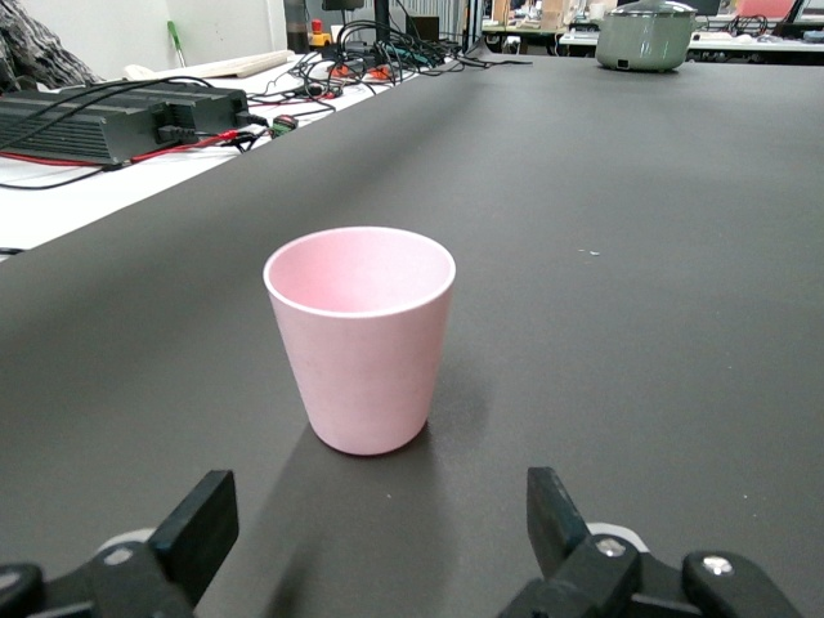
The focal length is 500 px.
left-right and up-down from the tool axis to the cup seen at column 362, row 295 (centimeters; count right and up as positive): -1.5, 6.5
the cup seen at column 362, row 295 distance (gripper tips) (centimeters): 10.4
